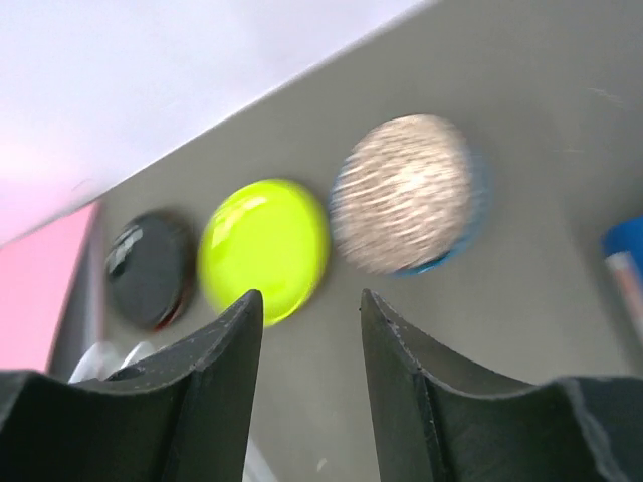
(1) does point (536, 459) sit closer to the lens than point (247, 224) does
Solution: yes
(2) how far apart point (247, 224) and point (513, 281)
Give it in metres.
Solution: 0.276 m
(3) If I drew a straight line from point (536, 459) to point (192, 261), how long would it be? Give it in metres.
Solution: 0.480 m
(4) How far into the scene is point (513, 281), counting from the camera? Give it in metres.
Solution: 0.311 m
(5) Depth order question: does point (137, 343) come after point (531, 320) going away from the camera?
Solution: yes
